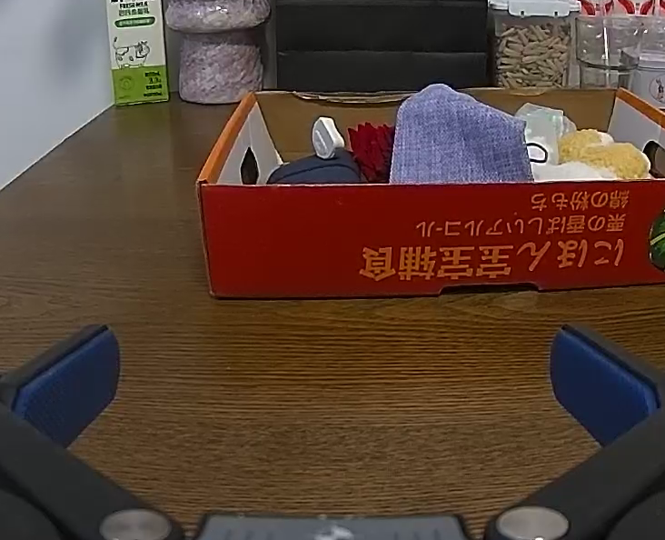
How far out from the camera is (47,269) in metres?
0.425

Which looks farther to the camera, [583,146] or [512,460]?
[583,146]

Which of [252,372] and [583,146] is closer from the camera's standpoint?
[252,372]

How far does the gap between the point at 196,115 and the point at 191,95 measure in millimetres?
68

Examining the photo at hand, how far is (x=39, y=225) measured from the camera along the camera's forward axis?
487 millimetres

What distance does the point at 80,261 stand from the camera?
43.4 cm

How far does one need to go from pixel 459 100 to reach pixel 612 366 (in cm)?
32.1

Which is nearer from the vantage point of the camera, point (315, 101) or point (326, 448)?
point (326, 448)

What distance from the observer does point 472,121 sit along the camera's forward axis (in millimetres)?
399

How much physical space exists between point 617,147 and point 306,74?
1.461 ft

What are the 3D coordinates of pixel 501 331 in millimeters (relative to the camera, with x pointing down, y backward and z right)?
(34, -353, 89)

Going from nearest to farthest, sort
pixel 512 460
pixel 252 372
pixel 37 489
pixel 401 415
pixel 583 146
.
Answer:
pixel 37 489 < pixel 512 460 < pixel 401 415 < pixel 252 372 < pixel 583 146

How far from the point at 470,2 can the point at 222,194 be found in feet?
1.674

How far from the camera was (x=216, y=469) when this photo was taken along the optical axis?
269mm

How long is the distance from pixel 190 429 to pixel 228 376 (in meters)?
0.041

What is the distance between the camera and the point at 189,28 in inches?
29.87

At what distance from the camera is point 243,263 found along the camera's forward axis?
14.76 inches

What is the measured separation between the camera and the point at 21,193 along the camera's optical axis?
548mm

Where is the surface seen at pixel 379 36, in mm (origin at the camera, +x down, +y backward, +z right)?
(-270, -757, 55)

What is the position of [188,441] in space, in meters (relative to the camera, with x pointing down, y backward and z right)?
(0.075, -0.283, -0.061)

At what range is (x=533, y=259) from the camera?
0.370 m

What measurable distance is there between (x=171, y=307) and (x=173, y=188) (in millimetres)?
193

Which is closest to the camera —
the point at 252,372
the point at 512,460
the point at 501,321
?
the point at 512,460
